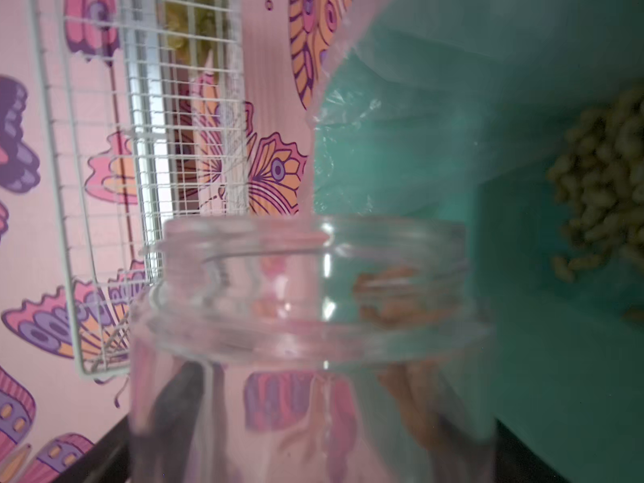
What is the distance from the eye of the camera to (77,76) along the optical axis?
261mm

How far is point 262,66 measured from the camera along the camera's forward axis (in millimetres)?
318

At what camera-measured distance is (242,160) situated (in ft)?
1.06

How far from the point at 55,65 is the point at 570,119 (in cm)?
48.1

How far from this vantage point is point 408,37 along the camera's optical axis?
13.7 cm

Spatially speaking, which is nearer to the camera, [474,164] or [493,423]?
[493,423]

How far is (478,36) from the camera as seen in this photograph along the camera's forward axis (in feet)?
0.42

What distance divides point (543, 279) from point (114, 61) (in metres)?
0.49

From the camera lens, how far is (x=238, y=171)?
32.3 centimetres

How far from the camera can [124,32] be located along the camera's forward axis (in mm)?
235

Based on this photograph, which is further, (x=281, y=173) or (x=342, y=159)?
(x=281, y=173)

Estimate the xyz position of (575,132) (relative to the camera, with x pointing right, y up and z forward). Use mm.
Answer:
(220, 89, 244)

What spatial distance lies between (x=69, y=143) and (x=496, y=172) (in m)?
0.42

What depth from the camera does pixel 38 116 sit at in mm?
253

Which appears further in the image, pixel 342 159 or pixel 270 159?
pixel 270 159

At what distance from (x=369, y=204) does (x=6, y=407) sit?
42.4 cm

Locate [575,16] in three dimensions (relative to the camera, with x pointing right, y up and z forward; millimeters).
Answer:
(105, 87, 116)

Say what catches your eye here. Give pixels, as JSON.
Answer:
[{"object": "clear lidless jar", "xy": [313, 334]}]
